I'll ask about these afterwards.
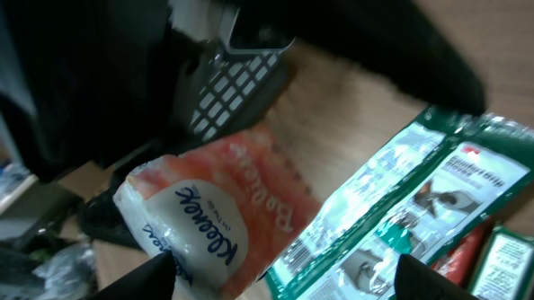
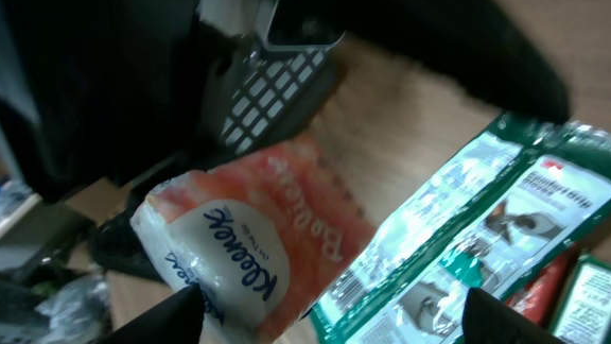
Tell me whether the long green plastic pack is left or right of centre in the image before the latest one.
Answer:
right
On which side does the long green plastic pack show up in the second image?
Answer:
right
